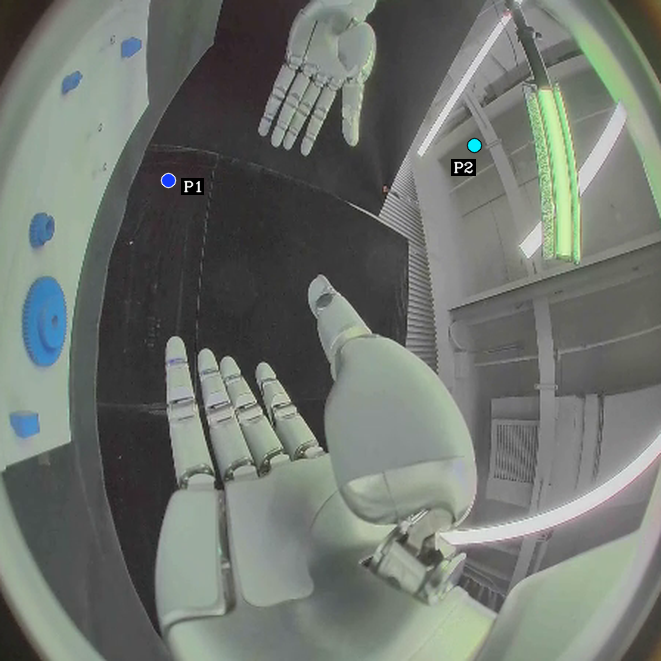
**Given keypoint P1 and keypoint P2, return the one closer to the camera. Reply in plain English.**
Keypoint P1 sits closer.

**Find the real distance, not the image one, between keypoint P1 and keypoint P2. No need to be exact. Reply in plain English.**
Close to 2917mm.

